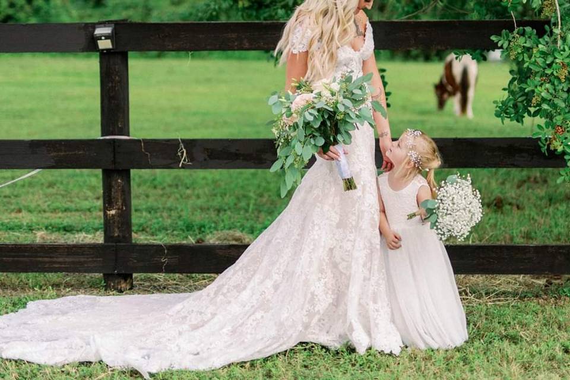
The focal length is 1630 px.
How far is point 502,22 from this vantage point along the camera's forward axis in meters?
9.97

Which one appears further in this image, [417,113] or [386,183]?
[417,113]

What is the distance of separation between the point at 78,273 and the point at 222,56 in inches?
1335

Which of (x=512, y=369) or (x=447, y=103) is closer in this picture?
(x=512, y=369)

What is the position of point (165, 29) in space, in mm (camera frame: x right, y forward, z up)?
(-749, 10210, 1006)

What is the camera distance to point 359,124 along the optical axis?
8337mm

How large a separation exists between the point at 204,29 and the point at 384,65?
3307 centimetres

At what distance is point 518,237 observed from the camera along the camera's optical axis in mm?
13059

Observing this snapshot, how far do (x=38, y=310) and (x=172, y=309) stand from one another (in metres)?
1.00

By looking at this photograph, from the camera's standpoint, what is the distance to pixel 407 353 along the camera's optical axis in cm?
818

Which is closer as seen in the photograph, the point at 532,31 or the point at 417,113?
the point at 532,31

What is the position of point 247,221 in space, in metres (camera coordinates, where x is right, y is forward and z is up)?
(-0.33, 14.31, -0.28)

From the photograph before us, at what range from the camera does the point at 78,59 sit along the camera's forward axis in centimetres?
4223

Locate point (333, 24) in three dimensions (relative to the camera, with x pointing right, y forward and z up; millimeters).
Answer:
(246, 8184, 830)

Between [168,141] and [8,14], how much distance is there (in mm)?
34407

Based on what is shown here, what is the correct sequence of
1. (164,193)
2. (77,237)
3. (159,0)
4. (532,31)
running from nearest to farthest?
1. (532,31)
2. (77,237)
3. (164,193)
4. (159,0)

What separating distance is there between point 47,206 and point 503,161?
617 cm

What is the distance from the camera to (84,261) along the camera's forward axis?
10419 millimetres

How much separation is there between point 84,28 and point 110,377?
3212 millimetres

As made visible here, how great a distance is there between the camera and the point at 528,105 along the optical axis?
998cm

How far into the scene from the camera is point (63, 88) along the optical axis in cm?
3360

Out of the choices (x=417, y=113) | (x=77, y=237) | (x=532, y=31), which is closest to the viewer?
(x=532, y=31)

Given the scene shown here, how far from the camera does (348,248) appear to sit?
848 centimetres
